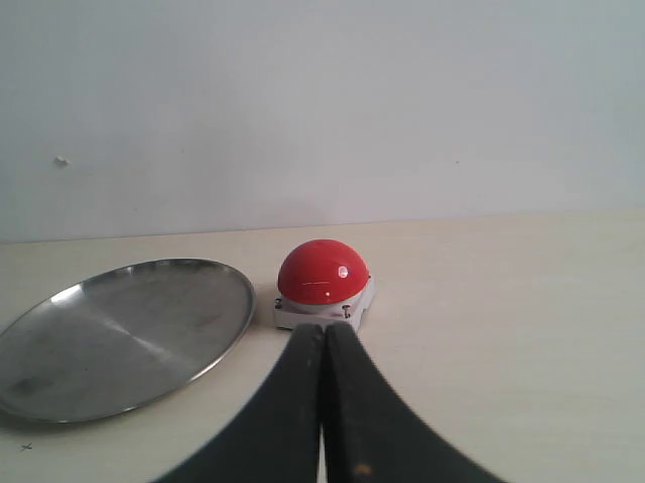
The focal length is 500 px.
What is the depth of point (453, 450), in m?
0.069
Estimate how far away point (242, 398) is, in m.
0.411
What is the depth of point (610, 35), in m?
0.565
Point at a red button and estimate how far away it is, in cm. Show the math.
Pixel: (324, 271)
Edges: (279, 272), (368, 272)
Apparent size = 368 - 279 = 89 px
Real size ≈ 8.7 cm
Distance from the camera = focal length · real size / apparent size = 500 · 8.7 / 89 = 48.9 cm
